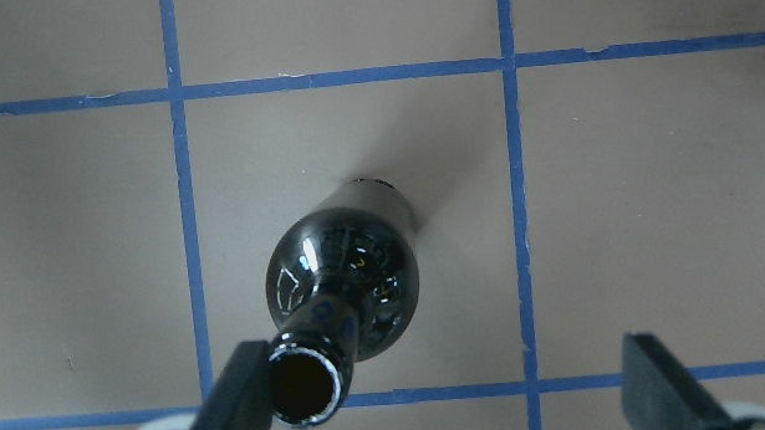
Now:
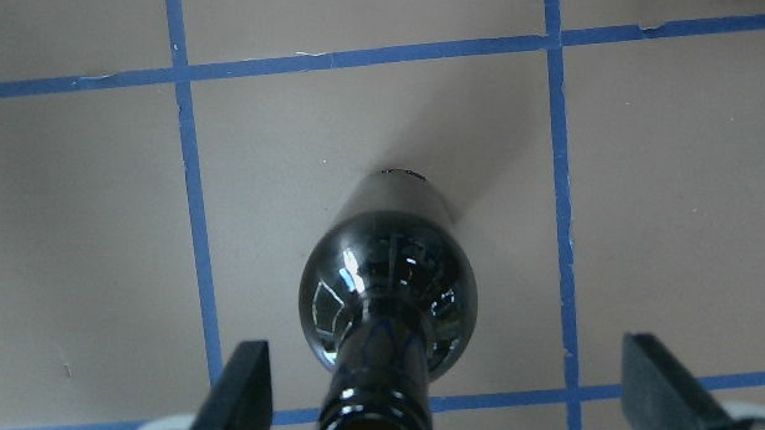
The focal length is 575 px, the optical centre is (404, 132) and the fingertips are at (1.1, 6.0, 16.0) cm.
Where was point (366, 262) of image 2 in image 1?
[320, 247]
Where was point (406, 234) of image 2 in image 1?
[359, 227]
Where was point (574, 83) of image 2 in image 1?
[527, 101]
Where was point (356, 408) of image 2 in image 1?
[291, 344]
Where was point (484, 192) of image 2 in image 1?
[447, 199]
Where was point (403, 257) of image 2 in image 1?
[354, 247]
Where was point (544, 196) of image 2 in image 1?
[501, 204]
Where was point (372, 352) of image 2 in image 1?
[314, 314]
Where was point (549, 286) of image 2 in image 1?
[508, 286]
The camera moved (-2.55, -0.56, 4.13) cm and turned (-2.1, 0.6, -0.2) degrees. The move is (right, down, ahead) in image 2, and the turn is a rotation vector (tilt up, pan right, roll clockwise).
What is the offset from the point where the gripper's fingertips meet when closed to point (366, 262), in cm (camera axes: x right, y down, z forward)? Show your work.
Same point in image 1: (320, 247)
Lens distortion: small
Without the rotation = (320, 247) rotated by (2.1, -0.6, 0.2) degrees = (314, 225)
Parallax in x = 314 - 366 = -52 px
Pixels from centre = 314 - 404 = -90 px
Depth = (focal length * move right - pixels from centre * move ahead) / parallax = (575 * (-2.55) - (-90) * 4.13) / (-52) = (-1466.25 - (-371.7)) / (-52) = -1094.55 / (-52) = 21.0 cm
Right of the camera = (x - centre x) * depth / focal length = (366 - 404) * 21.0 / 575 = -1.4 cm
Down from the camera = (y - centre y) * depth / focal length = (262 - 132) * 21.0 / 575 = 4.7 cm
Offset = (right, down, depth) - fingertips = (-1.4, 4.7, 21.0) - (1.1, 6.0, 16.0) = (-2.5, -1.3, 5.0) cm
Between the fingers? no
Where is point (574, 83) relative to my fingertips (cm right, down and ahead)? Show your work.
Same point in image 1: (527, 101)
Lens distortion: small
Without the rotation = (527, 101) rotated by (2.1, -0.6, 0.2) degrees = (521, 80)
Parallax in x = 521 - 574 = -53 px
Pixels from centre = 521 - 404 = 117 px
Depth = (focal length * move right - pixels from centre * move ahead) / parallax = (575 * (-2.55) - 117 * 4.13) / (-53) = (-1466.25 - 483.21) / (-53) = -1949.46 / (-53) = 36.8 cm
Right of the camera = (x - centre x) * depth / focal length = (574 - 404) * 36.8 / 575 = 10.9 cm
Down from the camera = (y - centre y) * depth / focal length = (83 - 132) * 36.8 / 575 = -3.1 cm
Offset = (right, down, depth) - fingertips = (10.9, -3.1, 36.8) - (1.1, 6.0, 16.0) = (9.8, -9.1, 20.8) cm
Between the fingers? no
